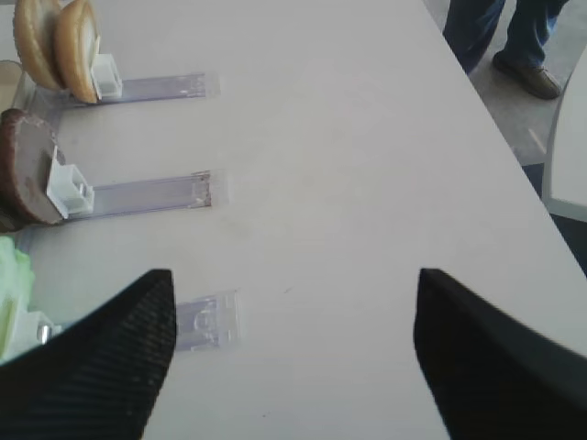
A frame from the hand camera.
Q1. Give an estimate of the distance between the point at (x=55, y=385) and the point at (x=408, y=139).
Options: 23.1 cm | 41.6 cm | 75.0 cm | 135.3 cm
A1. 41.6 cm

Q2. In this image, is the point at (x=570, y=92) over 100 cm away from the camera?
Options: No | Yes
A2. No

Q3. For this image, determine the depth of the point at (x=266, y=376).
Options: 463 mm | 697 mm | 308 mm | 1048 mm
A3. 308 mm

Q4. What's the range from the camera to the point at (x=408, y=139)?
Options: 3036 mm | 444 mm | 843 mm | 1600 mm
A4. 444 mm

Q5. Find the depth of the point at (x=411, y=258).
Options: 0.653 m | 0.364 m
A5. 0.364 m

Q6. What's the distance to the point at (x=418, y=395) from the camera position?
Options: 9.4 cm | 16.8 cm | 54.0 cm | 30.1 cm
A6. 30.1 cm

